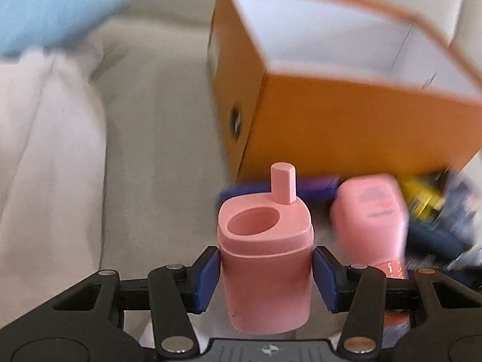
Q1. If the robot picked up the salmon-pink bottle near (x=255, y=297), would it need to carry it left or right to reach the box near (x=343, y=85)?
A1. right

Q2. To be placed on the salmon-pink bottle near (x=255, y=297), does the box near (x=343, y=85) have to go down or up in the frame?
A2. down

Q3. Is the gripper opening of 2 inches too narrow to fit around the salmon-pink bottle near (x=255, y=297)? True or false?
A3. false

